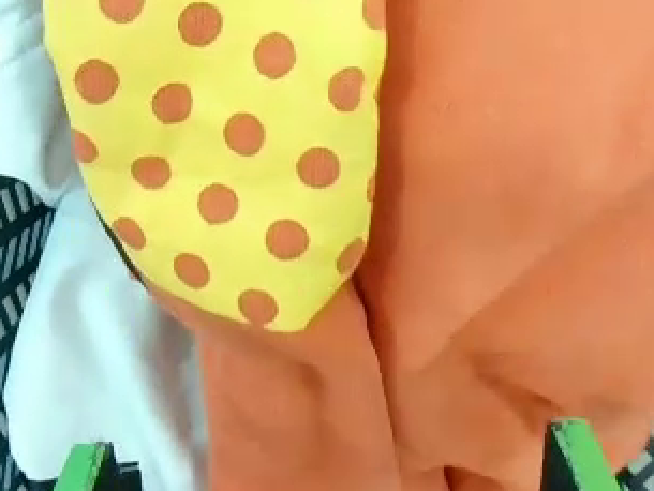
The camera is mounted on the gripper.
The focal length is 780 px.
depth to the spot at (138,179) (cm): 11.8
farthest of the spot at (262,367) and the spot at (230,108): spot at (262,367)
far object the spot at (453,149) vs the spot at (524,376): spot at (524,376)
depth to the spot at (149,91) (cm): 11.0
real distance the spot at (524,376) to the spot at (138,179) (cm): 8.7
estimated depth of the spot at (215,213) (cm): 11.8
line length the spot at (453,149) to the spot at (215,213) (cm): 3.9
